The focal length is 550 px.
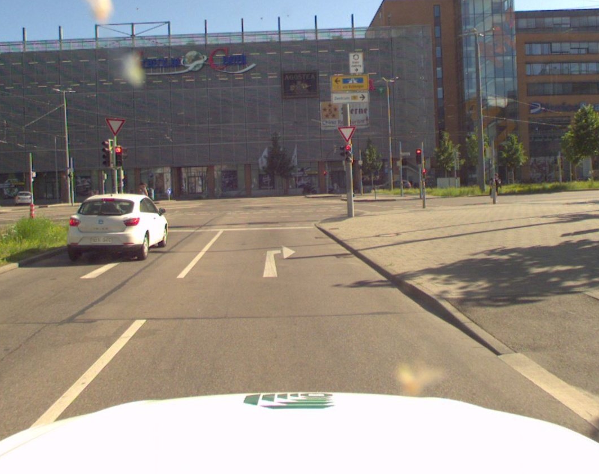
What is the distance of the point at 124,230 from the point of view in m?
11.3

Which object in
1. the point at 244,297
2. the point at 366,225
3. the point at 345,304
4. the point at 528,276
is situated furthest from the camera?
the point at 366,225

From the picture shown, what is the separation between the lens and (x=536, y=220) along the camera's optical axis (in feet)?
54.7

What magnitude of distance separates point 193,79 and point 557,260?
73488 mm

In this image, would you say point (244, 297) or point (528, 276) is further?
point (528, 276)

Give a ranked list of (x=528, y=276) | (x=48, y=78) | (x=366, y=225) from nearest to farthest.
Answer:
(x=528, y=276), (x=366, y=225), (x=48, y=78)

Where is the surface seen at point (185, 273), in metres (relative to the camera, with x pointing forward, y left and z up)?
(10.09, 2.14, -0.64)

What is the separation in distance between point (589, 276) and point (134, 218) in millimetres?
8361

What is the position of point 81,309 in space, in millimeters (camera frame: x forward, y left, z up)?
(7308, 2931, -935)

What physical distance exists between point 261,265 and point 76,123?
7460 cm

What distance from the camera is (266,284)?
28.8ft

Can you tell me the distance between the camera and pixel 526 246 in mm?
11281

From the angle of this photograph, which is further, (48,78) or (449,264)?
(48,78)

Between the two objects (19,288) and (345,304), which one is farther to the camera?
(19,288)

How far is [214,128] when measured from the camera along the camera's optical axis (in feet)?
253

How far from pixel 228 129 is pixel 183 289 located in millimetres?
71221

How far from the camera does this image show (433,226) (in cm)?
1686

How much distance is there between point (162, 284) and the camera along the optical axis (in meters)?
9.10

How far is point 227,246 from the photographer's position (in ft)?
47.9

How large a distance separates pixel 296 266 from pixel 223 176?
227 ft

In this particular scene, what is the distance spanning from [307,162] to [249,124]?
986 cm

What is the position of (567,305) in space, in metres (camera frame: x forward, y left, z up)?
(6.72, -3.16, -0.78)

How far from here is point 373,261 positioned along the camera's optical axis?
1086 centimetres
